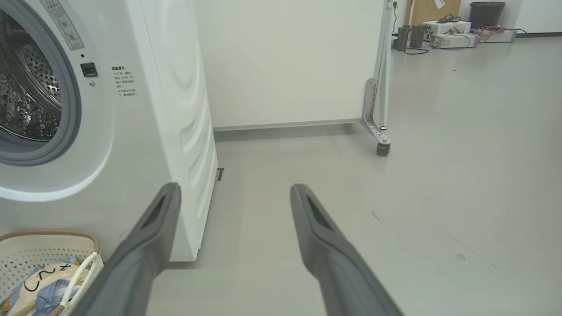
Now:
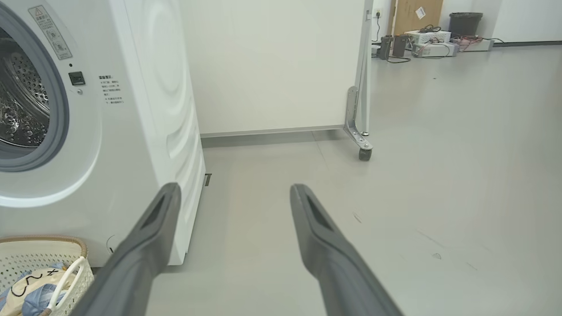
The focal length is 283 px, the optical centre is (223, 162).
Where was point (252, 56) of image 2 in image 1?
[266, 47]
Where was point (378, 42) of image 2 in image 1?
[395, 32]
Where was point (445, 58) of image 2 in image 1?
[465, 49]
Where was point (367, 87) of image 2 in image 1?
[386, 79]
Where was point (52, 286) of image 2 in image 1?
[65, 281]
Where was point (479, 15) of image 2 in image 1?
[502, 5]
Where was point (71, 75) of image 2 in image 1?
[83, 66]
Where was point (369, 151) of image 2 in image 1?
[387, 146]
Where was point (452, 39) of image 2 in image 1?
[472, 30]
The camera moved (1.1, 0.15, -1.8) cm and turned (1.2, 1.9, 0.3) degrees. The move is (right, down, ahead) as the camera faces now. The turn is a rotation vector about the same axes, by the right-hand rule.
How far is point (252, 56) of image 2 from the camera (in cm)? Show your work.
Match in image 1: (266, 47)
Lens distortion: small
Corrected for the turn = (266, 47) rotated by (-1.2, -1.9, -0.3) degrees = (256, 54)
Disparity in x = 256 − 252 = 4 px, too small to triangulate
Depth by eye ≈ 96.0 cm
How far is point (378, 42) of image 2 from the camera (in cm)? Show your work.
Match in image 1: (395, 32)
Lens distortion: small
Corrected for the turn = (395, 32) rotated by (-1.2, -1.9, -0.3) degrees = (380, 41)
Disparity in x = 380 − 378 = 2 px, too small to triangulate
Depth by eye ≈ 252.0 cm
